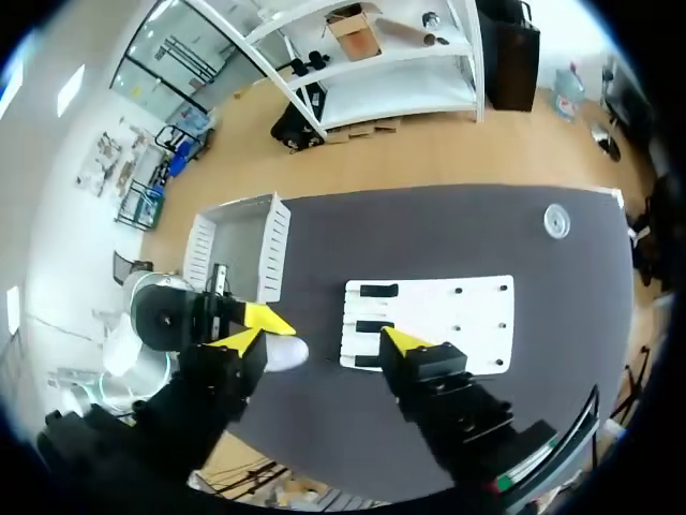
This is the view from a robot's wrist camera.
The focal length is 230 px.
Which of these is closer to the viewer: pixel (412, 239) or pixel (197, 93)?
pixel (412, 239)
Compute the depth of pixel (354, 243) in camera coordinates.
43.2 centimetres
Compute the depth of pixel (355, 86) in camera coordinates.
140.8 centimetres
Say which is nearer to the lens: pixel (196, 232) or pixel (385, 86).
pixel (196, 232)
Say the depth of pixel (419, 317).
33.6 centimetres
